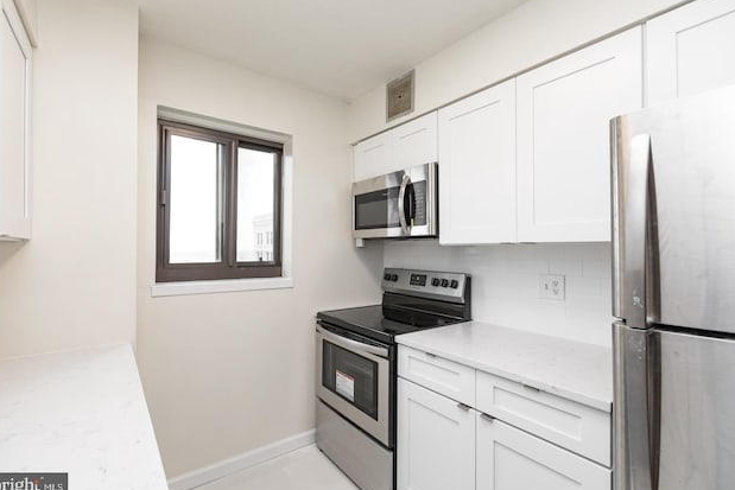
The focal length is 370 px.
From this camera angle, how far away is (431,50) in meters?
1.94

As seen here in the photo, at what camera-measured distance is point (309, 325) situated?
2.40 metres

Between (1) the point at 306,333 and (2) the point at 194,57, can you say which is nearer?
(2) the point at 194,57

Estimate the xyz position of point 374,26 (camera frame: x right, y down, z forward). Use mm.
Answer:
(34, -1047, 1755)

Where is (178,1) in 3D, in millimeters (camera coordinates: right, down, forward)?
(-820, -1056, 1586)

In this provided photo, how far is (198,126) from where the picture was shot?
2115 mm

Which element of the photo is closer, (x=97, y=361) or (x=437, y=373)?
(x=97, y=361)

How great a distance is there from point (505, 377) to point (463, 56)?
4.91 feet

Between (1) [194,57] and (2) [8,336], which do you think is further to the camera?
(1) [194,57]

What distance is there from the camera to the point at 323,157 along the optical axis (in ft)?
8.16

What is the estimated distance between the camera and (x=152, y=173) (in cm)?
184

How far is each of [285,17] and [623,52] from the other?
4.57 feet

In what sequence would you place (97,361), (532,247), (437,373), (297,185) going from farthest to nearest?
(297,185), (532,247), (437,373), (97,361)

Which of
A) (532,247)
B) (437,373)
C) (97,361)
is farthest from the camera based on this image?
(532,247)

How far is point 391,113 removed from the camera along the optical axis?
2228 mm

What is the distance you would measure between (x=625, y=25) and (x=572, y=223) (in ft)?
2.29

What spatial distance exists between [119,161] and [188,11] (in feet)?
2.45

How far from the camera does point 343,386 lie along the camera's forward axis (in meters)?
2.10

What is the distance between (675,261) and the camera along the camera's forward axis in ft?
2.56

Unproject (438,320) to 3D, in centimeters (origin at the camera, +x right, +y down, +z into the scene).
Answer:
(42, 45, 215)

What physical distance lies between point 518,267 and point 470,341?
0.52 m

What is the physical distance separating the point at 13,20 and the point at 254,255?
150 centimetres

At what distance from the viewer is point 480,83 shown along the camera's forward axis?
1723 mm
